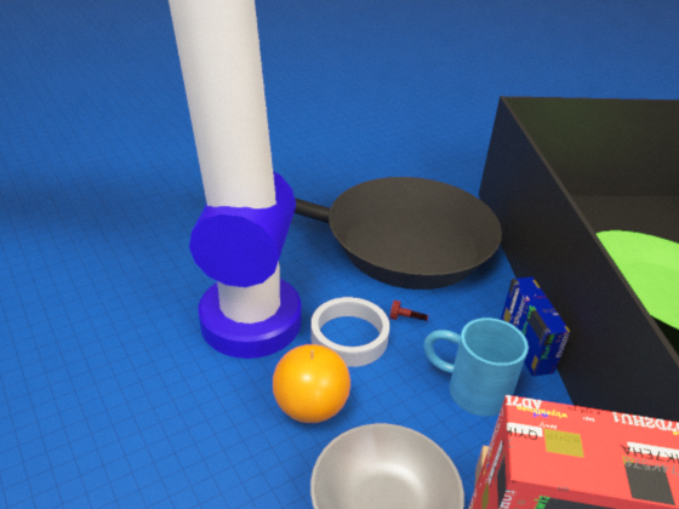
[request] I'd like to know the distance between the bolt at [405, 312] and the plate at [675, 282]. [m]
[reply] Roughly 0.375 metres
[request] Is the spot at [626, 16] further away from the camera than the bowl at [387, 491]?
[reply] Yes
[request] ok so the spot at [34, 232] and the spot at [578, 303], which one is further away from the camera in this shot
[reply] The spot at [34, 232]
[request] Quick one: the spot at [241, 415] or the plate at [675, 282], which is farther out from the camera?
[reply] The plate at [675, 282]
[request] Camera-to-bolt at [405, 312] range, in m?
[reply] Roughly 0.746 metres
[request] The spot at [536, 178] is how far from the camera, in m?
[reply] Roughly 0.764 metres
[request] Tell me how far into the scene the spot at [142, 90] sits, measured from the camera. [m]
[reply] Roughly 1.269 metres
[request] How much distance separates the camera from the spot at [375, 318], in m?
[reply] Roughly 0.739 metres
